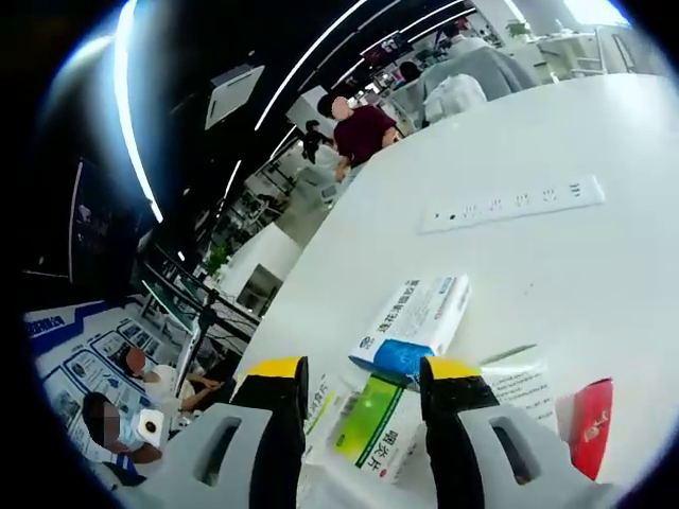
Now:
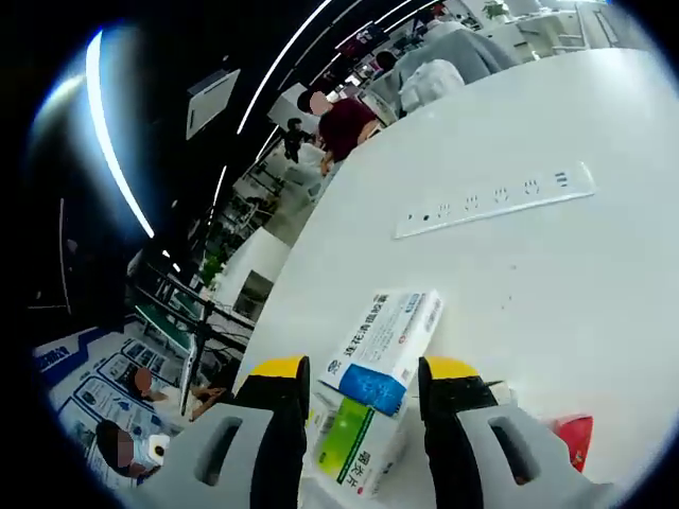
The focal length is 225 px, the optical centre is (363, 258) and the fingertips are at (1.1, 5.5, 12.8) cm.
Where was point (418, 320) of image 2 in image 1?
[451, 301]
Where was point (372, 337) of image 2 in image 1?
[407, 315]
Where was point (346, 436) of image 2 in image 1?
[370, 416]
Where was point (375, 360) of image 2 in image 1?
[412, 333]
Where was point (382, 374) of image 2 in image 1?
[420, 346]
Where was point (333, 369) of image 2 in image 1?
[366, 345]
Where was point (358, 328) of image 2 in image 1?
[390, 308]
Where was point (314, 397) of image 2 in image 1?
[335, 380]
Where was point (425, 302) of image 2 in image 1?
[457, 285]
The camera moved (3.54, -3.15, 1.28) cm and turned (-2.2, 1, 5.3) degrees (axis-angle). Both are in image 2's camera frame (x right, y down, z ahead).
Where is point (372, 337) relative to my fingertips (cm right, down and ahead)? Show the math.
In image 1: (407, 315)
Lens distortion: small
With the camera's turn undone = (407, 315) rotated by (2.2, -1, -5.3) degrees = (407, 302)
Parallax in x = 407 - 372 = 35 px
Pixels from centre = 407 - 363 = 44 px
Depth = (focal length * move right - pixels from centre * move ahead) / parallax = (225 * 3.54 - 44 * 1.28) / 35 = (796.5 - 56.32) / 35 = 740.18 / 35 = 21.1 cm
Right of the camera: about 0.9 cm
Down from the camera: about 7.8 cm
Offset = (right, down, depth) - fingertips = (0.9, 7.8, 21.1) - (1.1, 5.5, 12.8) = (-0.2, 2.3, 8.3) cm
Would the fingertips close on that exact spot? no
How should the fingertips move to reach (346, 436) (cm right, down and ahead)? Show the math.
In image 1: (370, 416)
Lens distortion: too large to triangulate
Depth: about 17.2 cm
Right of the camera: about -1.7 cm
Down from the camera: about 17.7 cm
Offset = (right, down, depth) - fingertips = (-1.7, 17.7, 17.2) - (1.1, 5.5, 12.8) = (-2.8, 12.2, 4.4) cm
Would the fingertips close on that exact spot? no
